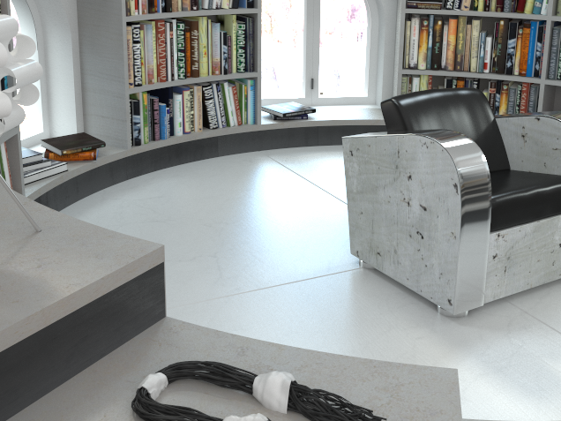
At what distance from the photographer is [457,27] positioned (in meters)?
5.14

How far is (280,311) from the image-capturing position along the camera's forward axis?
296cm

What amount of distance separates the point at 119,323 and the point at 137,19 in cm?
287

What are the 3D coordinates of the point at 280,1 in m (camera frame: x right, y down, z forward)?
(0.01, -8.36, 30.76)

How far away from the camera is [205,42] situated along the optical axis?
4603mm

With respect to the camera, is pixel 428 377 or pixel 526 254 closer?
pixel 428 377

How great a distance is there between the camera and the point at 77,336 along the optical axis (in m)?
1.56

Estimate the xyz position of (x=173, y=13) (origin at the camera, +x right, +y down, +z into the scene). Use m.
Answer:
(-0.61, -1.11, 4.38)

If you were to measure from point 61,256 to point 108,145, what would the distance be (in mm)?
2844

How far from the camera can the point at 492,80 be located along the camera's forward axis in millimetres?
5005

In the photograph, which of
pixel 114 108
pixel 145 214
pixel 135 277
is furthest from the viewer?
pixel 114 108

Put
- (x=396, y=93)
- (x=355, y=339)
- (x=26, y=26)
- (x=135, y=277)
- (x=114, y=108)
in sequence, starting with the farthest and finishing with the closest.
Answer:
1. (x=26, y=26)
2. (x=396, y=93)
3. (x=114, y=108)
4. (x=355, y=339)
5. (x=135, y=277)

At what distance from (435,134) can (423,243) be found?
0.41 metres

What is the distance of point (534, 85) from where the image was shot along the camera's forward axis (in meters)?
4.88

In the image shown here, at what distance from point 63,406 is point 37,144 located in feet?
10.5

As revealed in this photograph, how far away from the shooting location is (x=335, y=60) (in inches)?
1263

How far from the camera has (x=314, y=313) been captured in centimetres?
294

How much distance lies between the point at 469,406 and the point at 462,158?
0.85 m

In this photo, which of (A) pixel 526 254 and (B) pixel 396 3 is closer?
(A) pixel 526 254

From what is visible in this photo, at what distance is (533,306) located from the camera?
299 centimetres

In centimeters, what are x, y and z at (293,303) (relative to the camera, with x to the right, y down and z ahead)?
(5, 35, 302)

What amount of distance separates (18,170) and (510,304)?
2179 millimetres

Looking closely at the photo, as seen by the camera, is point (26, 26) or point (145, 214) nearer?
point (145, 214)
